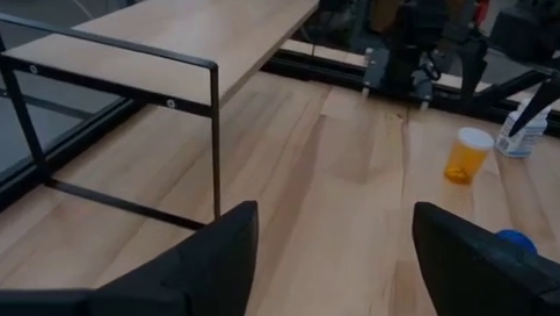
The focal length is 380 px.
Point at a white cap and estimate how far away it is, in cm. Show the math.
Location: (474, 137)
Edges: (458, 131), (492, 145)
Span in pixels = sqrt((492 - 458)**2 + (145 - 131)**2) = 37 px
Real span ~ 4.5 cm
Distance from the camera = focal length * real span / span in pixels = 380 * 4.5 / 37 = 46.2 cm
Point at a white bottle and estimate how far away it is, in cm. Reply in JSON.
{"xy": [516, 146], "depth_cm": 56.5}
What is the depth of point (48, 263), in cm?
32.5
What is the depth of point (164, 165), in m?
0.453
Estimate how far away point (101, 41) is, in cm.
29.0
